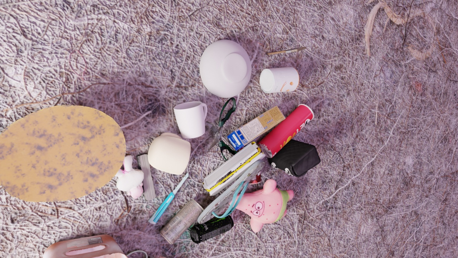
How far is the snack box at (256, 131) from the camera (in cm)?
104.8
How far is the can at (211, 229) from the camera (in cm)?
102.4
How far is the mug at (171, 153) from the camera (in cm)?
90.6
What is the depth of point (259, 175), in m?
1.03
